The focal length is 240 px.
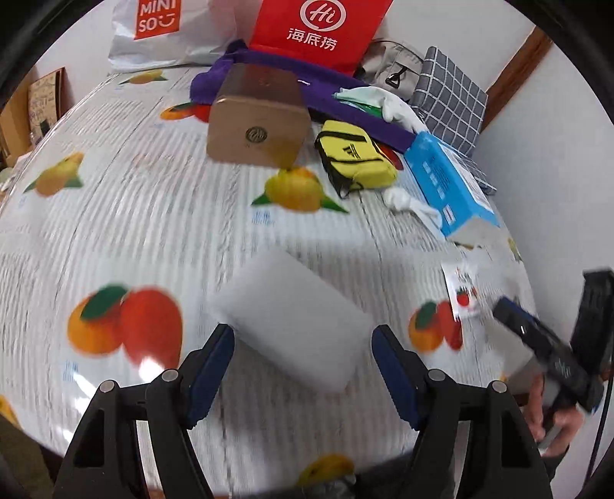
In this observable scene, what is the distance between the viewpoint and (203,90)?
0.206 meters

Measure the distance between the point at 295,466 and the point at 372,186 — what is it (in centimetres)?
24.0

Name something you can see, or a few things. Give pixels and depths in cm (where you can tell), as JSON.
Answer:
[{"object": "fruit-print tablecloth", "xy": [134, 214], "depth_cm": 13.7}, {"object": "white plastic bag", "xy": [161, 30]}, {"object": "brown box", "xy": [257, 127], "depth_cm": 16.3}, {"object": "white foam block", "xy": [291, 322], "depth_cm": 13.7}, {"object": "sachet", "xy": [462, 291], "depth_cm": 21.5}, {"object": "yellow pouch", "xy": [356, 157], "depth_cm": 23.0}]

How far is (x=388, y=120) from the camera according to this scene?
273mm

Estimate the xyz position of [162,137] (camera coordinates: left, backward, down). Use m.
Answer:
(0.141, -0.180, -0.129)

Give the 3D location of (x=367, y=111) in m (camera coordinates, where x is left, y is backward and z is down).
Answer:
(-0.103, -0.309, -0.248)

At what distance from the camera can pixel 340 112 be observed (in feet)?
0.841

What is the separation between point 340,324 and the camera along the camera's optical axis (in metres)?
0.148

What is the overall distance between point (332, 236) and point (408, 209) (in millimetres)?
112

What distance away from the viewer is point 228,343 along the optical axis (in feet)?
0.327

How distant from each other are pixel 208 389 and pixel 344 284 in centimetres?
12.1

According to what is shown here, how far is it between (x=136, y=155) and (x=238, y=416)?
0.226 meters

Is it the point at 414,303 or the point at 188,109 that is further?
the point at 188,109

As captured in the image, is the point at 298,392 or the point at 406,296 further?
the point at 406,296

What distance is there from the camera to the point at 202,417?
6.5cm

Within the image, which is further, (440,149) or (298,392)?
(440,149)

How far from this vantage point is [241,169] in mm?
191

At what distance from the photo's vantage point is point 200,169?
0.176 meters
